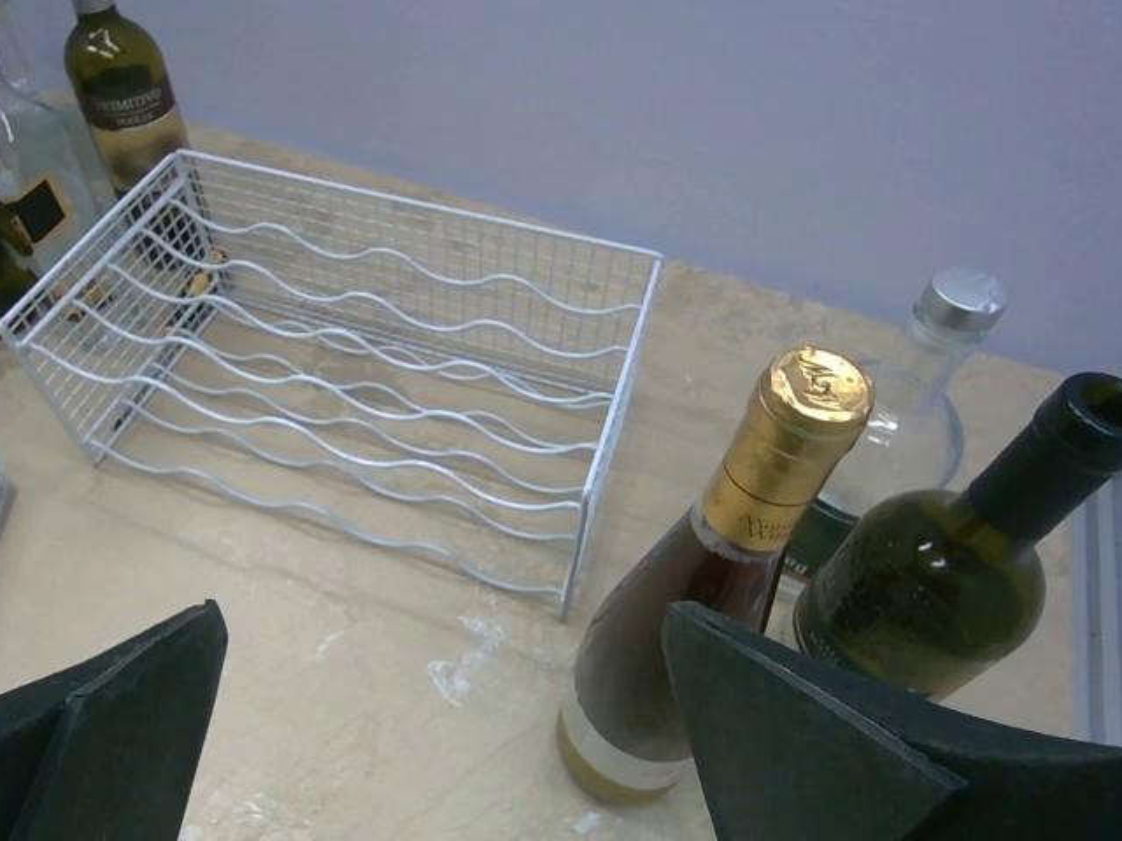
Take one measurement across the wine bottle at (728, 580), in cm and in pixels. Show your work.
Physical span ≈ 4.2 cm
Edge pixels: (658, 543), (768, 602)
Span in pixels = √((768 - 658)² + (602 - 543)²) = 125 px
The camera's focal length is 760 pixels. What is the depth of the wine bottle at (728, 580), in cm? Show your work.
Depth = focal length × physical span / span in pixels = 760 × 4.2 / 125 = 25.5 cm
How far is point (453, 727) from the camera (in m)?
0.457
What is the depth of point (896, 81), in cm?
54.4
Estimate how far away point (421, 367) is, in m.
0.636
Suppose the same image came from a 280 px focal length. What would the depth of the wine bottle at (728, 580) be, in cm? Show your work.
Depth = focal length × physical span / span in pixels = 280 × 4.2 / 125 = 9.4 cm
